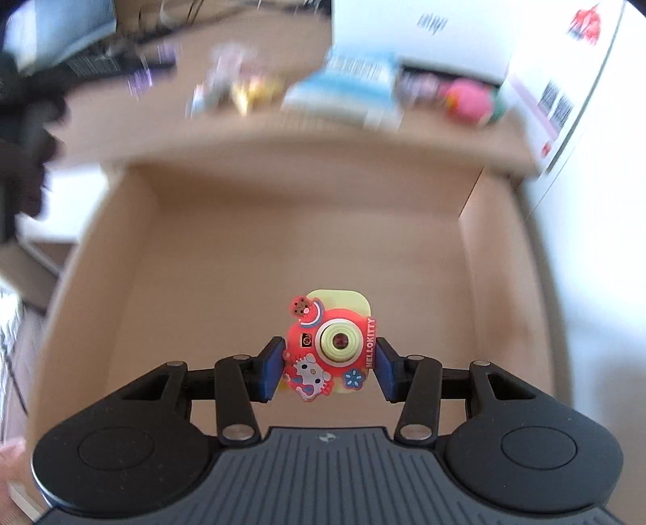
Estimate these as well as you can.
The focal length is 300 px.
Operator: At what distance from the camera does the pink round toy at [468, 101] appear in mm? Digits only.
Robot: 227
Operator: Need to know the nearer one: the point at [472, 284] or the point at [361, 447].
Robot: point at [361, 447]
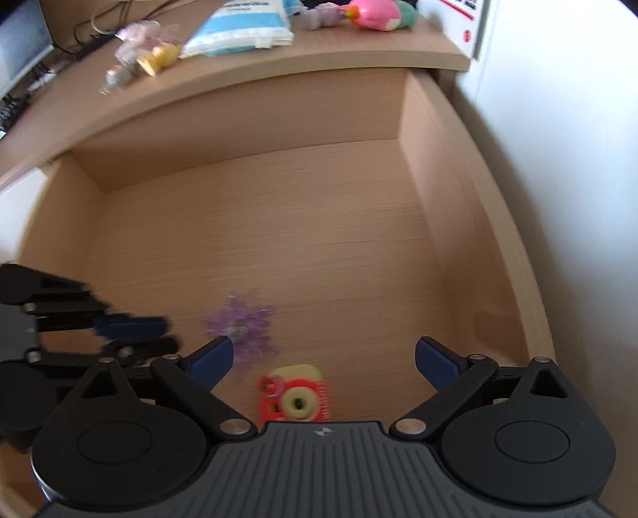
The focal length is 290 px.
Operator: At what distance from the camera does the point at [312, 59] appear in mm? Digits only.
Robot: 239
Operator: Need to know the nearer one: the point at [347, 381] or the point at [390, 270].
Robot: point at [347, 381]
